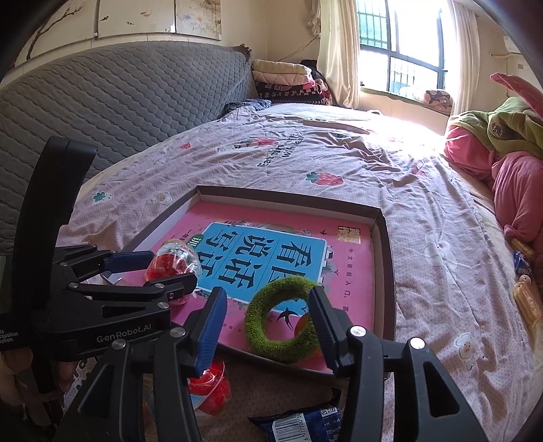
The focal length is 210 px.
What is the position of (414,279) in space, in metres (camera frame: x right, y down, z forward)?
(0.171, 0.049, 0.200)

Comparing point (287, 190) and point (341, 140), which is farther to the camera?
point (341, 140)

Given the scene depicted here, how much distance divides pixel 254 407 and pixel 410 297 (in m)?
0.190

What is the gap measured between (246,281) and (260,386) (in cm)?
10.9

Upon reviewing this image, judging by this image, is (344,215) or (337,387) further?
(344,215)

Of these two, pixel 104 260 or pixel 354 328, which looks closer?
pixel 354 328

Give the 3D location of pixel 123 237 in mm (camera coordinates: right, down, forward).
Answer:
(-249, -1, 293)

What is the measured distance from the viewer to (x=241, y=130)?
0.671m

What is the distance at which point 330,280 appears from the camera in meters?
0.211

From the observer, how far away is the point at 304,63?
1.867m

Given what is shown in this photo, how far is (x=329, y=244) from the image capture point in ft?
0.832

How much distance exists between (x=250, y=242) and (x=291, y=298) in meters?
0.109

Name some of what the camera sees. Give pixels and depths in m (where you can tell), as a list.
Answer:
- green fuzzy ring [282,320]
- grey headboard [119,99]: 0.527 m
- shallow brown box lid [384,245]: 0.218 m
- dark blue packet [305,425]
- small orange [302,324]

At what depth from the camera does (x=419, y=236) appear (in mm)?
255

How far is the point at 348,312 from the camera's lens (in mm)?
177

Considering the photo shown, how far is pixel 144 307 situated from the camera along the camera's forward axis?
98mm

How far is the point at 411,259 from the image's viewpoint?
22.5 cm

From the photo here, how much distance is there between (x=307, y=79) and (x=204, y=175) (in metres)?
1.641
